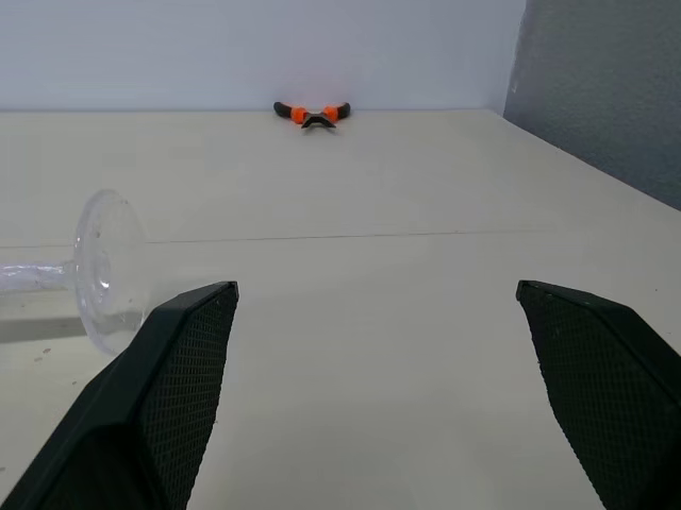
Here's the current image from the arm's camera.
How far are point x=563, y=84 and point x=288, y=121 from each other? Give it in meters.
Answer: Around 0.378 m.
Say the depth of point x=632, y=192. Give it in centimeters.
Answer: Around 42.1 cm.
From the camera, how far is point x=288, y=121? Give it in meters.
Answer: Around 0.596 m.
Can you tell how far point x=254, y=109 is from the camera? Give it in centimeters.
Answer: Around 61.6 cm.
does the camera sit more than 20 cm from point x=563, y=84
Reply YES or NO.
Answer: YES.
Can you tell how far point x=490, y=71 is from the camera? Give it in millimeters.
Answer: Around 641 mm.
